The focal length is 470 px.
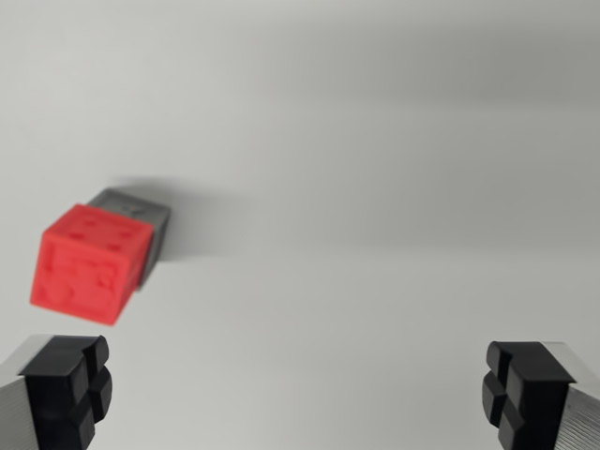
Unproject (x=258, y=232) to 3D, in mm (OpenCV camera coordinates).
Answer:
(-43, 6, 412)

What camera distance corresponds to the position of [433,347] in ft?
1.509

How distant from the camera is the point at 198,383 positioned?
0.466 metres

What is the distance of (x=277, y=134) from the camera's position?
38.2 centimetres

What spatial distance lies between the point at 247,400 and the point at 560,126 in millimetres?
378

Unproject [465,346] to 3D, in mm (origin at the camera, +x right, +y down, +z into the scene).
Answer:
(152, 116, 461)

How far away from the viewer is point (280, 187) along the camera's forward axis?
39.8 centimetres

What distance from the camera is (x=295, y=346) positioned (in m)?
0.454

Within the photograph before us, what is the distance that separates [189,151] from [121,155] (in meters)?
0.055

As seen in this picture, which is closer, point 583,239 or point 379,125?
point 379,125

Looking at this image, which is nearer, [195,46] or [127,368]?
[195,46]

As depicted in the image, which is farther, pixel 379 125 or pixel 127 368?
pixel 127 368

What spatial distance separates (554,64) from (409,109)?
115 millimetres

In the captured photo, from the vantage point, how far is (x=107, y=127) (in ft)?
1.233

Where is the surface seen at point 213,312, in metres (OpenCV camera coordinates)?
(-0.087, 0.080, 0.438)

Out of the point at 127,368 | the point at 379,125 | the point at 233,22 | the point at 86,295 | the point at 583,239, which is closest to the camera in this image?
the point at 86,295

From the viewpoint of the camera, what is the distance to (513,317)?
1.480 ft

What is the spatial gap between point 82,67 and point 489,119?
31.8 cm

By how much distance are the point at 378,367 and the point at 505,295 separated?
0.455 ft

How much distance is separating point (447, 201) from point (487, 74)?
0.105 m

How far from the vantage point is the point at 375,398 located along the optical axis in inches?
18.91

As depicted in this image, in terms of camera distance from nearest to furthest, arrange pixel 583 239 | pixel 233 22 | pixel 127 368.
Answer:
1. pixel 233 22
2. pixel 583 239
3. pixel 127 368

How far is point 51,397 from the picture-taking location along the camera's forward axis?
8.9cm
